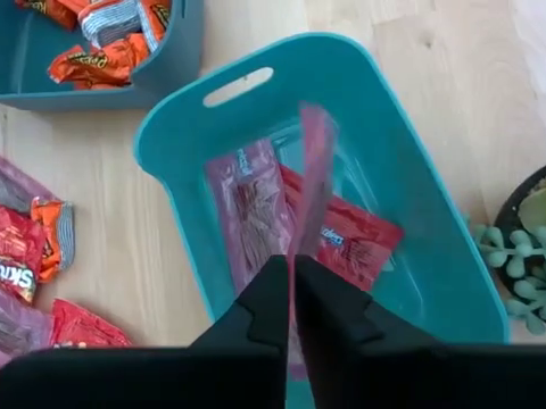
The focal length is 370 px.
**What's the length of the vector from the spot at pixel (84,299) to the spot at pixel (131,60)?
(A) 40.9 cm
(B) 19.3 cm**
B

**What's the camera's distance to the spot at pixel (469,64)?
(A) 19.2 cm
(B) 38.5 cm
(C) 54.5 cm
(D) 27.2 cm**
D

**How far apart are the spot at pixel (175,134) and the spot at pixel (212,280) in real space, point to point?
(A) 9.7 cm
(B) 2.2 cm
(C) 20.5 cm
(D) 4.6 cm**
A

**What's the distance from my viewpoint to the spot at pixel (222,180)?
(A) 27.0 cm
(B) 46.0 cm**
A

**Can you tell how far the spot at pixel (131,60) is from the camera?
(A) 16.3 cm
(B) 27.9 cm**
B

